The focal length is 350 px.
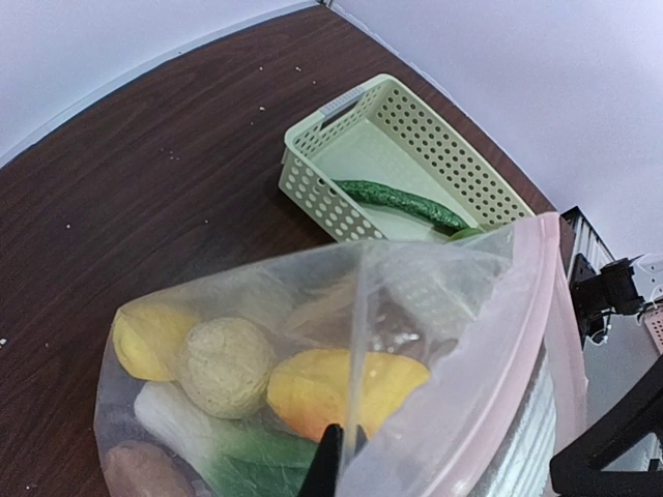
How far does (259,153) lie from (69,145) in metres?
0.239

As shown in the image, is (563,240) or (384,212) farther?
(563,240)

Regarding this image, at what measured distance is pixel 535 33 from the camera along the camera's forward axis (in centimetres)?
44.8

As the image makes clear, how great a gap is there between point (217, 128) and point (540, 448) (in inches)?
24.01

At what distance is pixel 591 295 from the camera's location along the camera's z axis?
486 mm

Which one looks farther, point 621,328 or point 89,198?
point 621,328

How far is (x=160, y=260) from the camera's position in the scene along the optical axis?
314mm

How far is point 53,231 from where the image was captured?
0.278 m

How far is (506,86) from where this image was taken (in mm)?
549

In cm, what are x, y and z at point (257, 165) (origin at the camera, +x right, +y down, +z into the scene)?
(-9.7, -11.1, 39.2)

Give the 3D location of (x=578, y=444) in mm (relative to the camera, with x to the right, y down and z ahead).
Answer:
(89, 69, 96)

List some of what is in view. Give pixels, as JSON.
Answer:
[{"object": "yellow lemon", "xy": [150, 335]}]

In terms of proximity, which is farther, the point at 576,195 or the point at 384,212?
the point at 576,195

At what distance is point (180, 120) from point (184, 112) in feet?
0.051

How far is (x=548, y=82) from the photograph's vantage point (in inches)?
19.44

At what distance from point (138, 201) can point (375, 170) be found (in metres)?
0.294

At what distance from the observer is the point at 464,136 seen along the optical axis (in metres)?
0.561

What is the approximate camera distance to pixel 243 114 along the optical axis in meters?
0.412
